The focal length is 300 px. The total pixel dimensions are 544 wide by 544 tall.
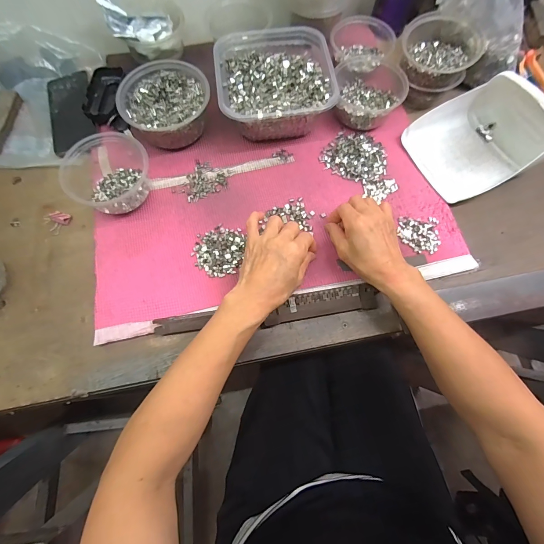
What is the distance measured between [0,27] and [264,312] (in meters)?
0.626

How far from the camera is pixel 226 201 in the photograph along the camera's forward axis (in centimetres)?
45.9

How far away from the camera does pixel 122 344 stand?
39.8 centimetres

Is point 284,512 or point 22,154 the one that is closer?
point 284,512

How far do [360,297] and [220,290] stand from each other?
0.188 metres

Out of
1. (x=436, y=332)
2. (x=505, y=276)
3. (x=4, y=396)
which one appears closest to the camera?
(x=436, y=332)

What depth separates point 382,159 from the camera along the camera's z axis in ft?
1.566

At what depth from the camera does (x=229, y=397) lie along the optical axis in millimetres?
1036

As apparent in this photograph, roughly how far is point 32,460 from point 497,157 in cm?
120.2

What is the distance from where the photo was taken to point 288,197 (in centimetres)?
46.2

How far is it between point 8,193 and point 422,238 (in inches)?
25.35

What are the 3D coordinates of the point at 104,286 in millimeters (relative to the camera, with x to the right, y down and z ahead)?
(-231, 20, 416)

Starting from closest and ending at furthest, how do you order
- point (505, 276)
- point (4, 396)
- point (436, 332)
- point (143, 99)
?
point (436, 332) → point (4, 396) → point (505, 276) → point (143, 99)

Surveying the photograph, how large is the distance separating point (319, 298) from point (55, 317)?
1.178 ft

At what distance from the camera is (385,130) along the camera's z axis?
1.619 feet

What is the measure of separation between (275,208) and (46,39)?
490 millimetres

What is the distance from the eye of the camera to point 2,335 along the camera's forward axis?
402 millimetres

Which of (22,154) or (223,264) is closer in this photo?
(223,264)

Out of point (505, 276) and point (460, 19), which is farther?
point (460, 19)

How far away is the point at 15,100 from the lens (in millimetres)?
517

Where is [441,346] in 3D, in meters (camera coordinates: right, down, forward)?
(0.187, 0.082, 0.333)

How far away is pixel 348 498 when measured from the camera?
39.4cm

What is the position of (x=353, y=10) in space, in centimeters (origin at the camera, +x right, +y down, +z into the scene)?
(16.4, -52.9, 61.1)
